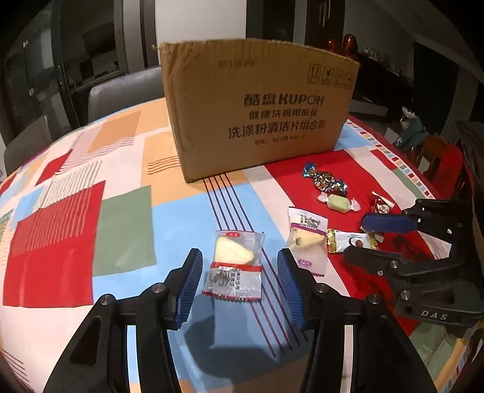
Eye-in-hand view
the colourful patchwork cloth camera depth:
17.6 centimetres
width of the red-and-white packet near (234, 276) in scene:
3.9 centimetres
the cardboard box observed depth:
15.7 centimetres
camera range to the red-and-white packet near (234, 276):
13.4 centimetres
